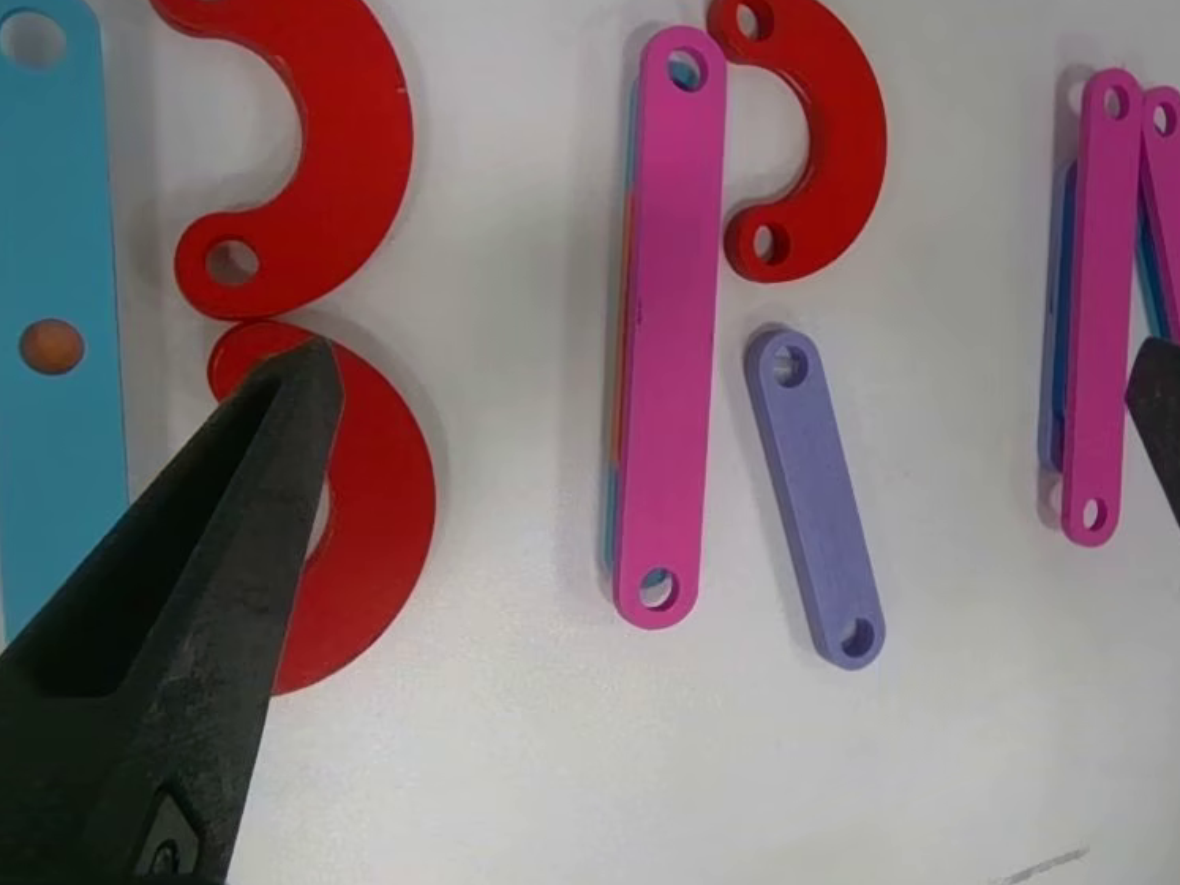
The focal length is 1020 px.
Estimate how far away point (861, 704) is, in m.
0.265
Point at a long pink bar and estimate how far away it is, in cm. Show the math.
Pixel: (1111, 100)
Edge pixels: (1085, 544), (1114, 71)
Span in the image = √((1114 − 1085)² + (544 − 71)²) = 474 px
Real span ≈ 12.9 cm
Distance = focal length × real span / span in the image = 1020 × 12.9 / 474 = 27.8 cm
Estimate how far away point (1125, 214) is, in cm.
28.0
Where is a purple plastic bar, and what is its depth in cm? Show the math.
Pixel: (781, 361)
Edge pixels: (774, 329), (859, 667)
Span in the image = √((859 − 774)² + (667 − 329)²) = 349 px
Real span ≈ 8.8 cm
Distance = focal length × real span / span in the image = 1020 × 8.8 / 349 = 25.7 cm
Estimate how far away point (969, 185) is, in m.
0.270
